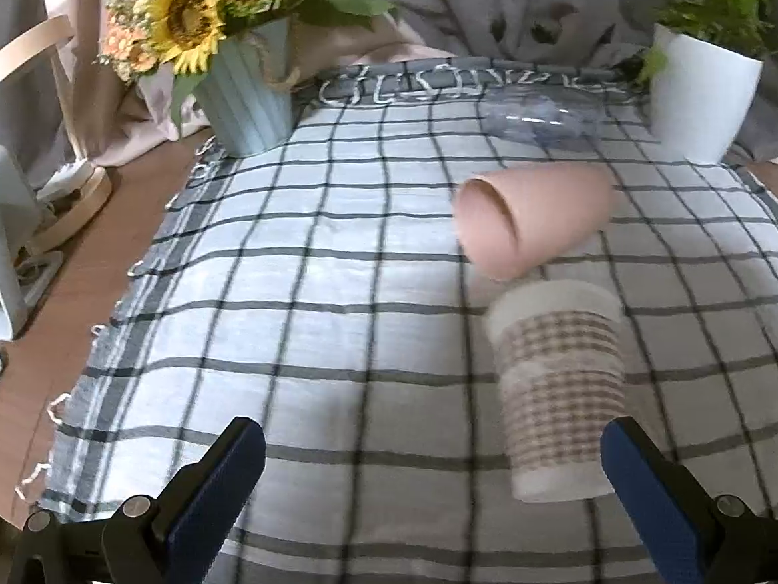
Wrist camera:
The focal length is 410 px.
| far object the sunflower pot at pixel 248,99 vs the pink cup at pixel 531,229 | sunflower pot |
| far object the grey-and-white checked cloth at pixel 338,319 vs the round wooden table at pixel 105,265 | round wooden table |
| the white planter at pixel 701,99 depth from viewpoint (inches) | 13.5 |
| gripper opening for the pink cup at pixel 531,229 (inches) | 2.5 |
